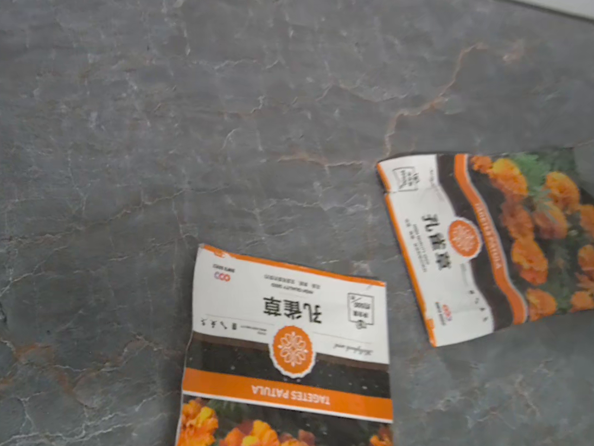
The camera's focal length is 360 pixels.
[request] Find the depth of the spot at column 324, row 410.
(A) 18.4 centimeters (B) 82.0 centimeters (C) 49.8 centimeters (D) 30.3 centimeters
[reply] A
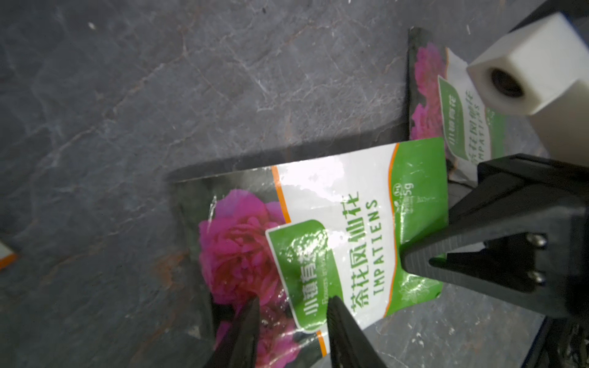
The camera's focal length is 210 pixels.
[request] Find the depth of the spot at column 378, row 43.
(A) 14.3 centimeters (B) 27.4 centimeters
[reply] A
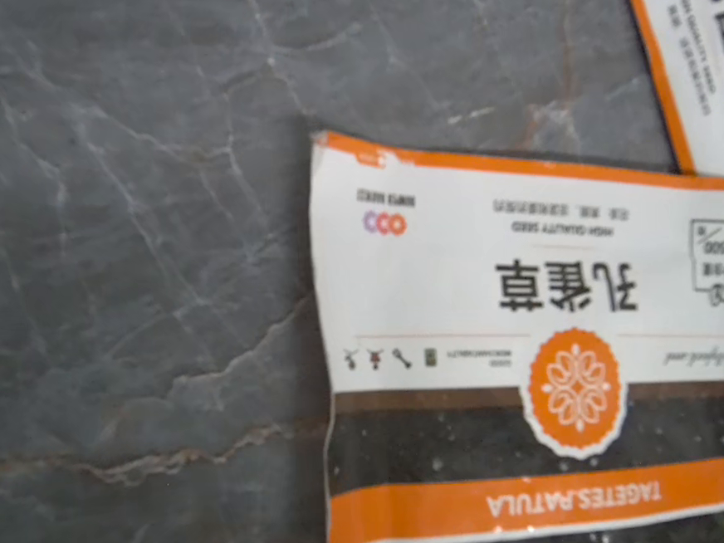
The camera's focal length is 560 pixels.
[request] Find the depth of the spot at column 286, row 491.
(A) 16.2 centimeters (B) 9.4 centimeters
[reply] B
